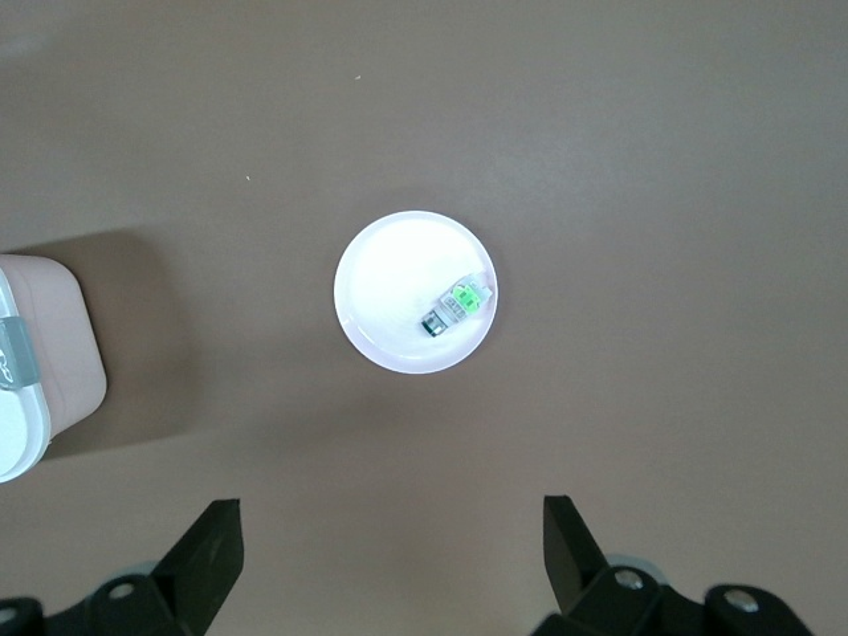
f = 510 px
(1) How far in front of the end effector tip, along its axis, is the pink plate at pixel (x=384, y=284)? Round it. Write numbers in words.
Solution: seventeen inches
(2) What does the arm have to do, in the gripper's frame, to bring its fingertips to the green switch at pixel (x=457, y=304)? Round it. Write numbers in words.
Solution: two inches to the right, one inch up and sixteen inches forward
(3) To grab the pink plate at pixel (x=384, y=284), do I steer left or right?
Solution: left
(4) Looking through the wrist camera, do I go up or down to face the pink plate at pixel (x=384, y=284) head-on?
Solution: up
